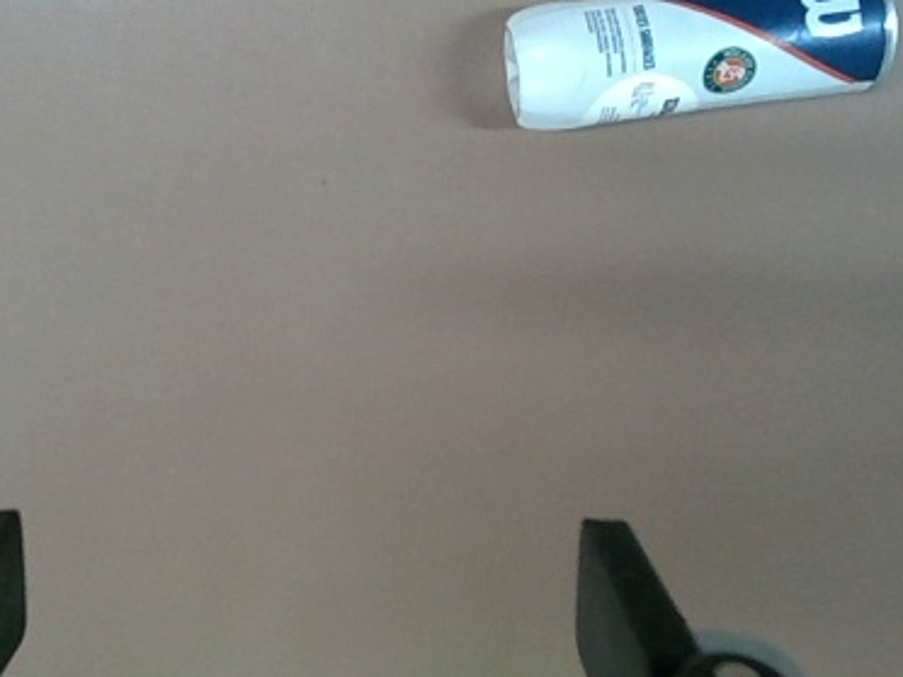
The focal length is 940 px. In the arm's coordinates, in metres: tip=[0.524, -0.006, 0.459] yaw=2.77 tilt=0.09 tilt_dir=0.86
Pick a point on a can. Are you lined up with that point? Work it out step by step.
Can: at (700, 54)
Where the gripper would land: (367, 191)
Gap right in the picture ≈ 0.191 m
Gap up in the picture ≈ 0.086 m
Picture right, in the arm's axes = (cos(yaw), sin(yaw)) = (cos(2.77), sin(2.77)) = (-0.932, 0.363)
Picture up, in the arm's axes = (-sin(yaw), cos(yaw)) = (-0.363, -0.932)
Move = gap right × picture right + gap up × picture up = 0.191 × (-0.932, 0.363) + 0.086 × (-0.363, -0.932) = (-0.209, -0.011) m
Target = tip + move = (0.524, -0.006) + (-0.209, -0.011) = (0.315, -0.017) m
Length of the move = √((-0.209)² + (-0.011)²) = 0.209 m
Lined up (within 0.02 m)? 0.209 ≥ 0.02, so no
